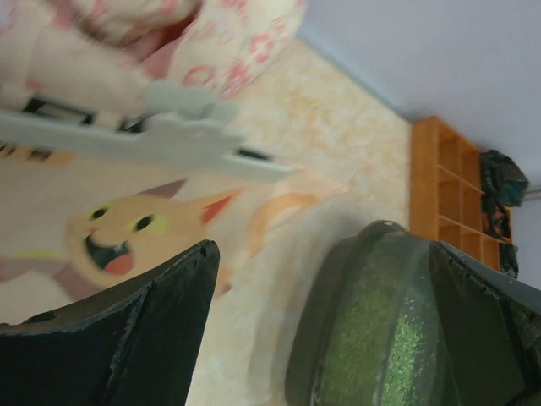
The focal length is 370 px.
Left or right of the claw is the cat-printed paper bag at (73, 222)?
left

From where this photo was taken, how far away is the cat-printed paper bag at (73, 222), in centimeters? Leave out the unit.
18.0

